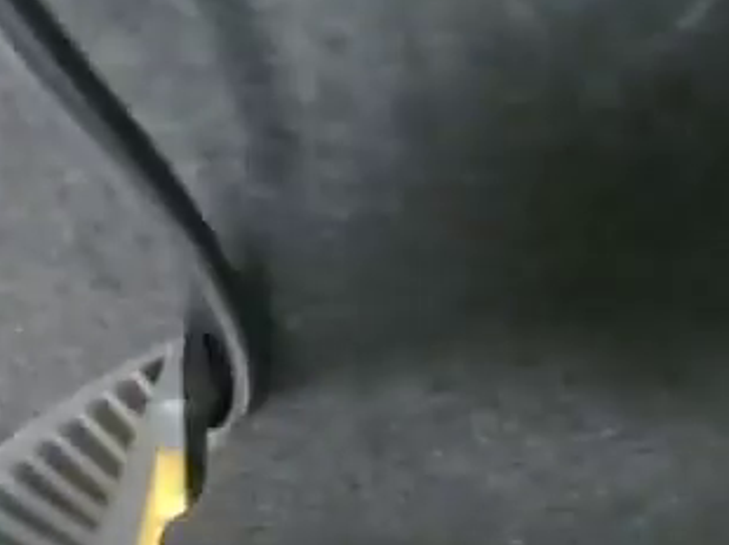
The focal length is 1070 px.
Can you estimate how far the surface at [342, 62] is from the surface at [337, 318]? 0.035 metres
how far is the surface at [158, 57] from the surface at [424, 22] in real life 0.024 metres
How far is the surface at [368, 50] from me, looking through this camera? 0.088 metres
